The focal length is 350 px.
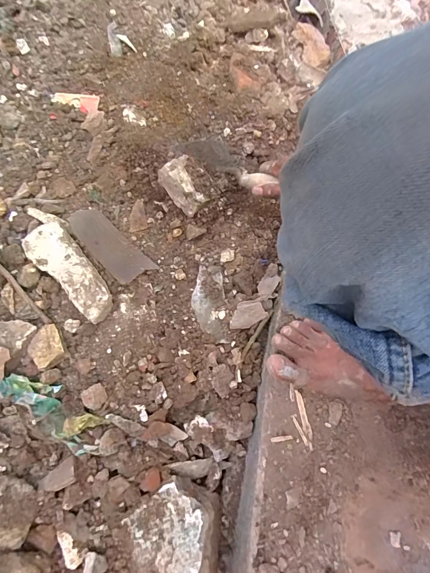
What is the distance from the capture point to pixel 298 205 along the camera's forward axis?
0.161 m

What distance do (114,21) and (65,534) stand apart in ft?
2.877

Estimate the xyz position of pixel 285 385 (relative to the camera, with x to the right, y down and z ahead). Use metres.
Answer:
(0.093, 0.132, 0.485)

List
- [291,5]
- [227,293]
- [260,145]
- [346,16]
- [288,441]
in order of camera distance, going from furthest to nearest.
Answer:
[291,5]
[346,16]
[260,145]
[227,293]
[288,441]

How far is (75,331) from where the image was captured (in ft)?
1.589

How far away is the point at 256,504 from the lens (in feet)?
1.407

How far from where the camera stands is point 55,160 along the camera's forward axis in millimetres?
588

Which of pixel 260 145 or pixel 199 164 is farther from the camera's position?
pixel 260 145

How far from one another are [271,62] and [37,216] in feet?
1.855

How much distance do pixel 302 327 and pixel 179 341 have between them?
17.5 cm

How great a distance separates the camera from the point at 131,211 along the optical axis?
55.9cm

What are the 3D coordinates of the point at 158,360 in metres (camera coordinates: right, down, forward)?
(-0.083, 0.104, 0.503)

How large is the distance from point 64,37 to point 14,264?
1.554 feet

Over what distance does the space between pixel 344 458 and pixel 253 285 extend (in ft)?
0.822

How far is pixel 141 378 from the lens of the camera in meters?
0.485

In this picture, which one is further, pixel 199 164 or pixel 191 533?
pixel 199 164

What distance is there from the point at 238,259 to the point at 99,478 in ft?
1.172

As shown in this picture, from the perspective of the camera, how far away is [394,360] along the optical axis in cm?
18.5

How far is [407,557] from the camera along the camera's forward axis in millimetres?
434

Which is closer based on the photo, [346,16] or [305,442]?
[305,442]

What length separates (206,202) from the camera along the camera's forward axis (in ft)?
1.810

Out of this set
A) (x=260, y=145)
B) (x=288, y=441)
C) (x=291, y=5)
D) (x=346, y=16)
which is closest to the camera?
(x=288, y=441)

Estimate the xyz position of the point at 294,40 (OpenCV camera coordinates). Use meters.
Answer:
(0.182, -0.570, 0.800)
